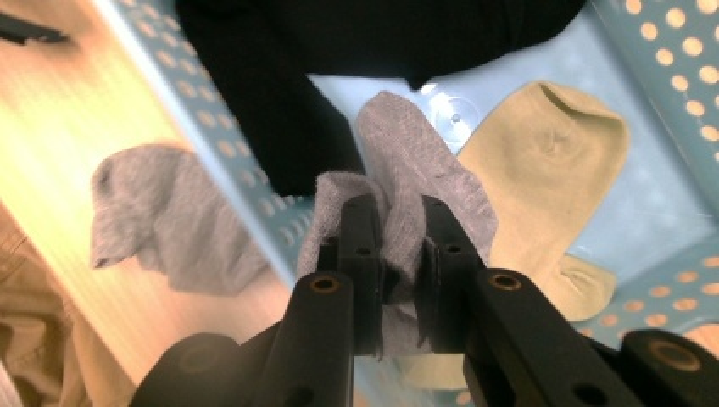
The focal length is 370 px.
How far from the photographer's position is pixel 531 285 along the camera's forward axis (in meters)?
0.068

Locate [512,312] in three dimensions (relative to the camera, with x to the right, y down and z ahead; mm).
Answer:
(26, 18, 61)

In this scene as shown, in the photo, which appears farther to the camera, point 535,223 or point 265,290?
point 265,290

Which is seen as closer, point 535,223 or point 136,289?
point 535,223

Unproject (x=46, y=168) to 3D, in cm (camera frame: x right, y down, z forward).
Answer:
(-20.4, -2.2, 23.9)

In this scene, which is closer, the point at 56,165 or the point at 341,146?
the point at 341,146

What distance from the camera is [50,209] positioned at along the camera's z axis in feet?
0.792

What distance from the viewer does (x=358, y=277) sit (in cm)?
7.6

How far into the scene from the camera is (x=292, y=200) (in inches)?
7.24

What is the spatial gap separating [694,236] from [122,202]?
1.077 ft

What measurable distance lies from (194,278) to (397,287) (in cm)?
18.6

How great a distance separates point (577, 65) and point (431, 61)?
80mm

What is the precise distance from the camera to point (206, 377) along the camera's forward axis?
52 mm

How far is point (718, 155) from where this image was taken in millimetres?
185

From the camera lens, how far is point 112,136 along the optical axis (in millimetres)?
234

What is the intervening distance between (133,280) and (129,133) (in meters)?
0.097

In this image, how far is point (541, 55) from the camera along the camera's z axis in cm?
20.1

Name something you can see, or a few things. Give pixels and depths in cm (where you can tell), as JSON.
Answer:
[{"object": "grey sock", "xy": [407, 182]}, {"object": "blue basket", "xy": [658, 65], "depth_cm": 18.3}]
